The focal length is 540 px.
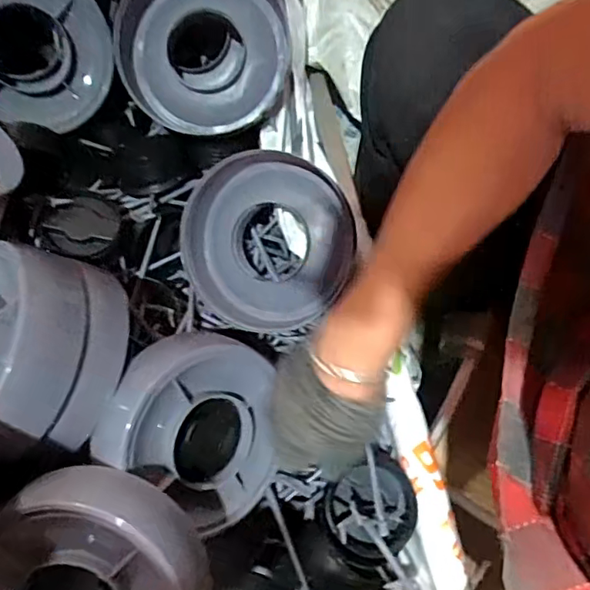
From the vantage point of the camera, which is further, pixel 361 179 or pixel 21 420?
pixel 361 179

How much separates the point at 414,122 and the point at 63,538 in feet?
1.191

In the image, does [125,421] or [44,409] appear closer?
[44,409]

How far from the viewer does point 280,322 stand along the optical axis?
0.521 m

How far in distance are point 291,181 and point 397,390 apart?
0.212 metres

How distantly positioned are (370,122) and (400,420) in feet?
0.851

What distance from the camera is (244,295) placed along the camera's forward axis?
1.709 feet

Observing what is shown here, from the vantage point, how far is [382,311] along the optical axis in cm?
33.6

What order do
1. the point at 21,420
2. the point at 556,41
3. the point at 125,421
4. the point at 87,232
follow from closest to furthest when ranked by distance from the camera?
the point at 556,41, the point at 21,420, the point at 125,421, the point at 87,232

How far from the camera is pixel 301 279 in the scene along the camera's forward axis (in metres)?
0.504

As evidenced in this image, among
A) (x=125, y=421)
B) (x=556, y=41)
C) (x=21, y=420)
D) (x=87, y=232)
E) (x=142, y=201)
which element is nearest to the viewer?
(x=556, y=41)

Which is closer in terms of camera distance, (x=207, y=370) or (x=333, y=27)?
(x=207, y=370)

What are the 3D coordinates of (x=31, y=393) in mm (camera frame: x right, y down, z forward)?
(-177, 66, 363)

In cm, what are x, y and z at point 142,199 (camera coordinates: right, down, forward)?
(-15.3, -9.5, 54.3)

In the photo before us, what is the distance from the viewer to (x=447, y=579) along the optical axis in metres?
0.434

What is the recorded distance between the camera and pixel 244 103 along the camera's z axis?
0.531m

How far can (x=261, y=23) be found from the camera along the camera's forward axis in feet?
1.720

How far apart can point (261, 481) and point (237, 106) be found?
0.352m

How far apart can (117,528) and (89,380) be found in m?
0.119

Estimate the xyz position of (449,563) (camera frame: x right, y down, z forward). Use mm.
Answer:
(124, 216, 437)

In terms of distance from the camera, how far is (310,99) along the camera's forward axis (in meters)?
0.581

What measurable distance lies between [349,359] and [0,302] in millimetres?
240

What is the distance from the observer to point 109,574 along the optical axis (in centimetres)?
33.3
